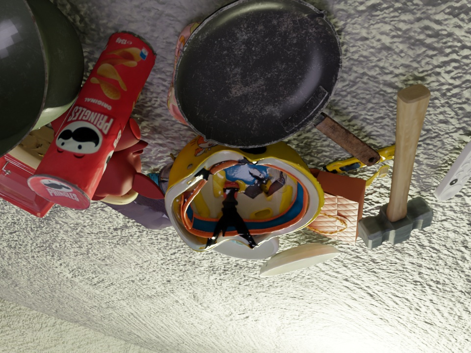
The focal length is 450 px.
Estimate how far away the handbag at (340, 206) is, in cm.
79.8
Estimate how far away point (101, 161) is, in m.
0.640
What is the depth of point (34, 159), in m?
0.761
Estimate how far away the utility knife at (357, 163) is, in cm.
70.2
